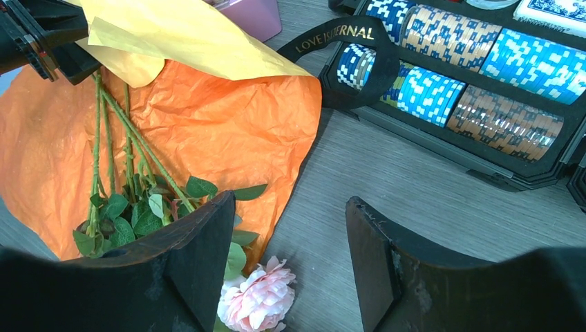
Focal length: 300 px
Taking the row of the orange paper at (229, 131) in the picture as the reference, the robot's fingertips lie below it.
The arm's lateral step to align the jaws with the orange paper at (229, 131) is 77 millimetres left.
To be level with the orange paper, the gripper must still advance 180 millimetres.
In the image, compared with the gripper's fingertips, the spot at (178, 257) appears lower.
